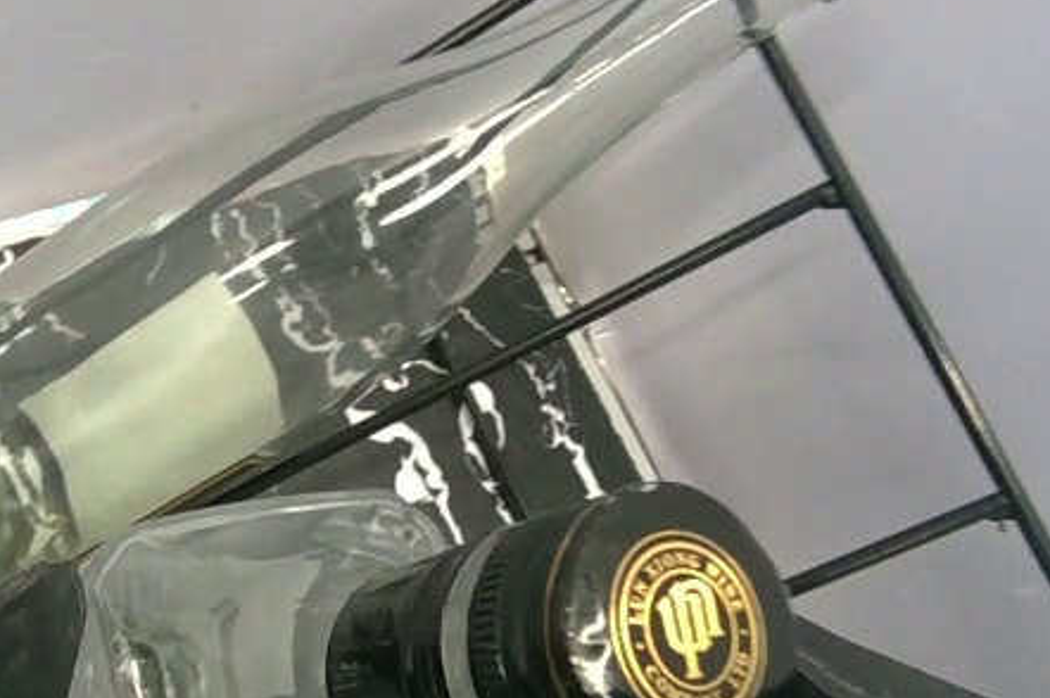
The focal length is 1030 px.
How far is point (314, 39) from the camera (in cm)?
37.5
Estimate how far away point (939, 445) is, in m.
0.369
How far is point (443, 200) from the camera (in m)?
0.270
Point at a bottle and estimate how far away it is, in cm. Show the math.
Pixel: (274, 264)
Opposite edges: (288, 106), (442, 322)
Size in the image = sqrt((442 - 288)**2 + (322 - 106)**2) = 265 px
Actual size ~ 7.8 cm
Distance = focal length * actual size / size in the image = 1030 * 7.8 / 265 = 30.3 cm
